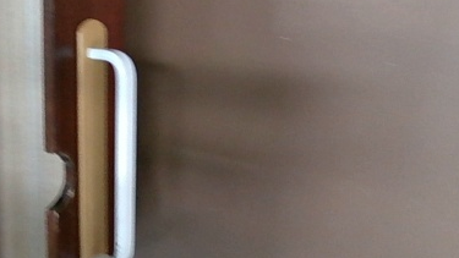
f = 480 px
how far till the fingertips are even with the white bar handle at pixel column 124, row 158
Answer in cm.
About 17.8 cm.
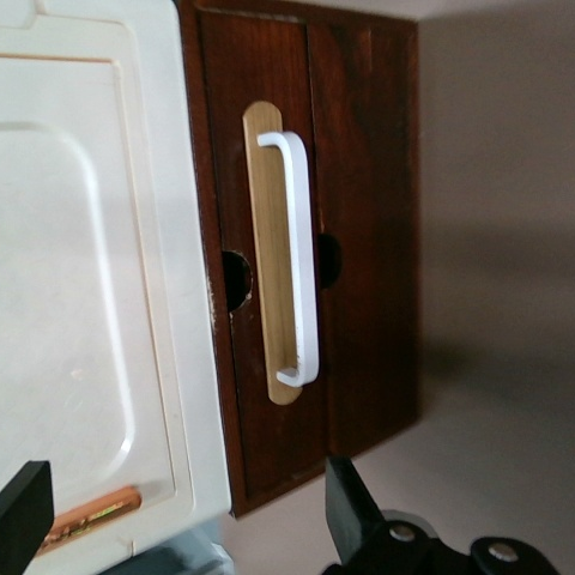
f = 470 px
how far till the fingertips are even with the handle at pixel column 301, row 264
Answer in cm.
About 13.9 cm.
